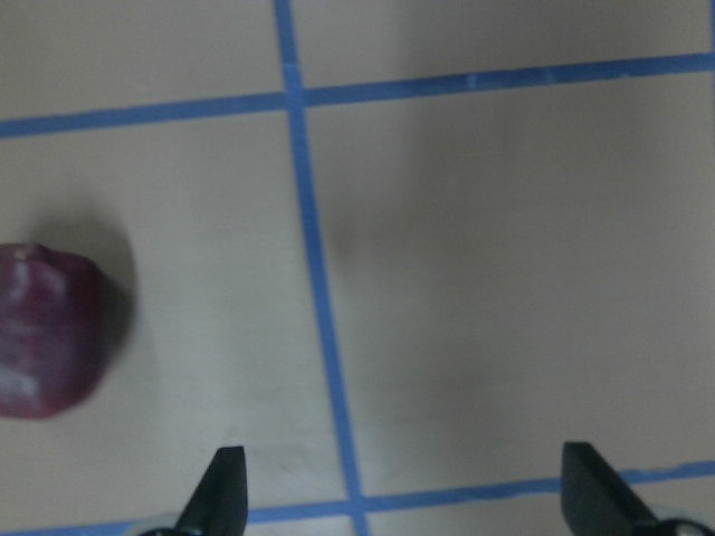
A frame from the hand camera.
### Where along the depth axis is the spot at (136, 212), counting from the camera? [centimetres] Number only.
28.5

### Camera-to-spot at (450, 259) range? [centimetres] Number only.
28.3

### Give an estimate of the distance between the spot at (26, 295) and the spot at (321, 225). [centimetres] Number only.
15.1

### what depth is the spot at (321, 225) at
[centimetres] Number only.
28.3

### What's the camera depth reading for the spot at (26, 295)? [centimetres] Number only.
25.7

